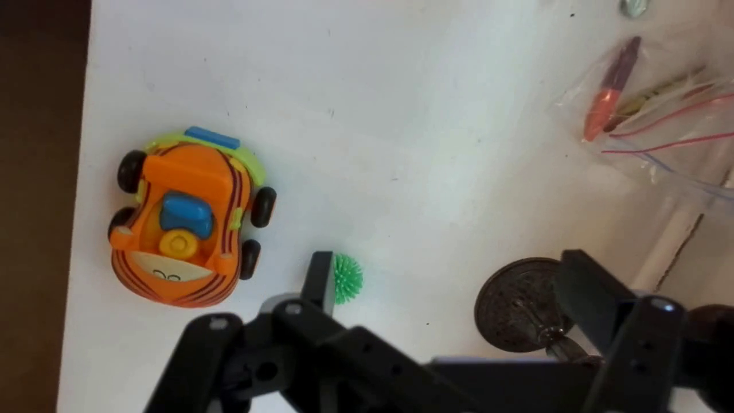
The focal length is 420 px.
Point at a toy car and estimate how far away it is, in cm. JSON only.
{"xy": [184, 229], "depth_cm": 25.4}
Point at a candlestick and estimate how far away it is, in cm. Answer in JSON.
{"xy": [516, 304], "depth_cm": 34.9}
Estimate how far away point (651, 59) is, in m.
0.291
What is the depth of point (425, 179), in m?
0.310
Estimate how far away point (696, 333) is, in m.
0.112
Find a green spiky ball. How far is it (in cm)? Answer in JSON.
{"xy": [348, 279], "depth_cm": 29.7}
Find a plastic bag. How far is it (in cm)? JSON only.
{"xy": [641, 108], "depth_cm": 30.1}
